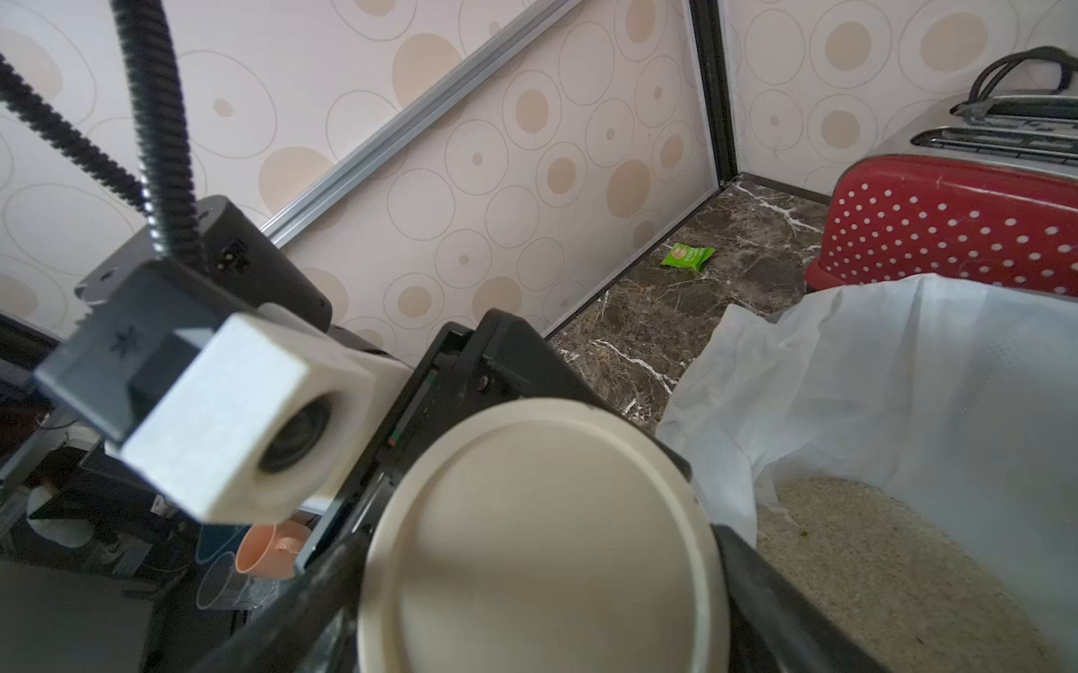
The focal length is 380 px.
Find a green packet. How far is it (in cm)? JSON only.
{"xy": [686, 258], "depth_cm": 69.0}
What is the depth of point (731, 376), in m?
0.243
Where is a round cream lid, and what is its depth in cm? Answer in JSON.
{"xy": [544, 557], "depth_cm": 8.3}
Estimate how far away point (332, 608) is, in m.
0.078
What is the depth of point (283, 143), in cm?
48.3
